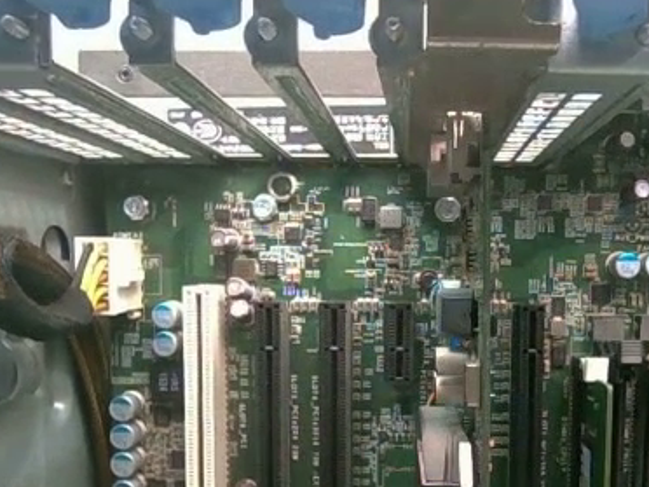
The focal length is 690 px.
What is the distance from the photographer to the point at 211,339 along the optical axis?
0.22 m

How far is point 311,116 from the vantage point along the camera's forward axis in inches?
6.27

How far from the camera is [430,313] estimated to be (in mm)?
218

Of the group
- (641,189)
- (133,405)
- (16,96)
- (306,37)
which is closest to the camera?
(306,37)

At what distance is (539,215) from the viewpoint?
0.703 feet

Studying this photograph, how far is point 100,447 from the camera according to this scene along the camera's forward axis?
8.95 inches

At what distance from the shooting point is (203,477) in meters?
0.22

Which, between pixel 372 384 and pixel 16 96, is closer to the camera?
pixel 16 96

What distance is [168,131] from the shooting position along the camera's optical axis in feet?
0.60

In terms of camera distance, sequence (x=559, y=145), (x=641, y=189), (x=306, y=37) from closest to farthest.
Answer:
(x=306, y=37) < (x=559, y=145) < (x=641, y=189)

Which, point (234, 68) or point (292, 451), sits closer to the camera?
point (234, 68)

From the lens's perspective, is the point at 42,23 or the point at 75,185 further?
the point at 75,185

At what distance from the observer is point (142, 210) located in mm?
232

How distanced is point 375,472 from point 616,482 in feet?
0.26

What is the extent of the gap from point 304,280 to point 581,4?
0.14m

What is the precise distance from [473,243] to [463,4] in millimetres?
120

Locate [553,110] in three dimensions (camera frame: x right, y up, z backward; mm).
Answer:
(46, 27, -137)

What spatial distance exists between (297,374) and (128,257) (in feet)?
0.21

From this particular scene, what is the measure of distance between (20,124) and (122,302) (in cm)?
6.5

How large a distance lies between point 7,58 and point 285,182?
11.1 cm

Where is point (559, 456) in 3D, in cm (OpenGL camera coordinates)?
(7.6, -6.9, -20.9)

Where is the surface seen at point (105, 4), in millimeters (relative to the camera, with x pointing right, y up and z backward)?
(-33, 36, -115)

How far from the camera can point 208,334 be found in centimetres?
21.8
